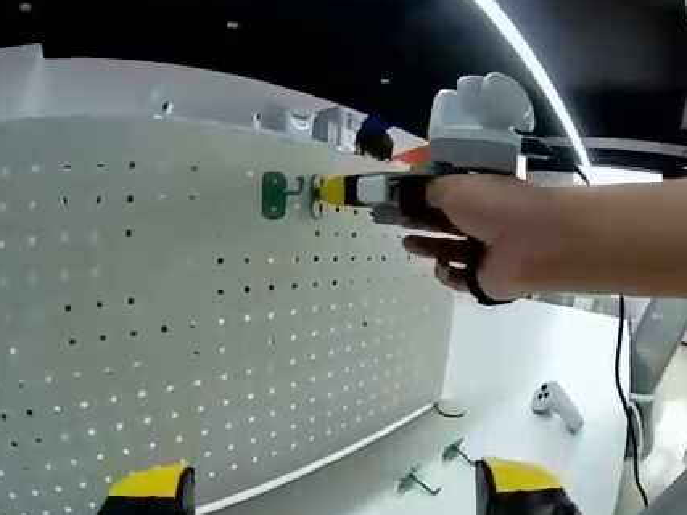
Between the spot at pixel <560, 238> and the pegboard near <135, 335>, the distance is 30 centimeters.
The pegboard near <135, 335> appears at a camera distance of 22 centimeters.
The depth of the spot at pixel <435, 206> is 23 centimeters.
